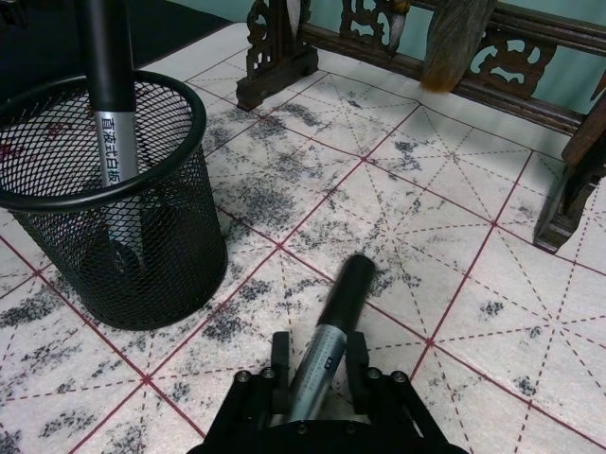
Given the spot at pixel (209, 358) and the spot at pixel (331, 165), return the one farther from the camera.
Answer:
the spot at pixel (331, 165)
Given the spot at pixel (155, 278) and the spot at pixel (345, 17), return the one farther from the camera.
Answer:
the spot at pixel (345, 17)
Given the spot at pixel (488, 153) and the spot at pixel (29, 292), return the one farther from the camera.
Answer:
the spot at pixel (488, 153)
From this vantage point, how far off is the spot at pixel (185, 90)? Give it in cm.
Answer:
~16.4 cm
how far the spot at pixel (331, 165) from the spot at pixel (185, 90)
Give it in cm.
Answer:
~13.4 cm
